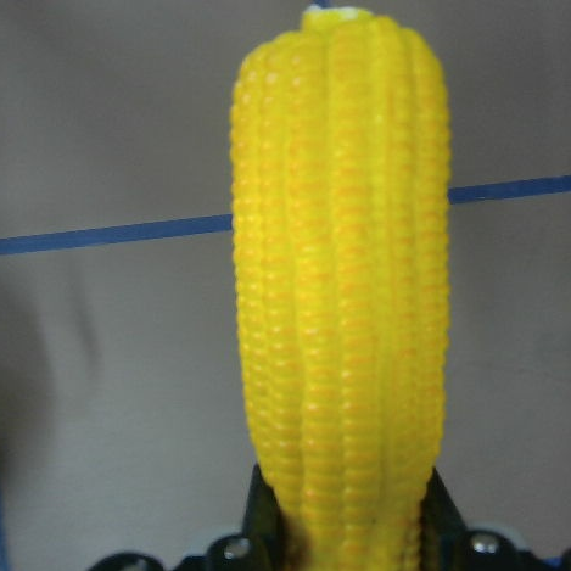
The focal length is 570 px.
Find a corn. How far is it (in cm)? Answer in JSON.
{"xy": [341, 115], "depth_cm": 11.5}
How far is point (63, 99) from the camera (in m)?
0.351
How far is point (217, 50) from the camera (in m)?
0.346
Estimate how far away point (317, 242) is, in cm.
11.8
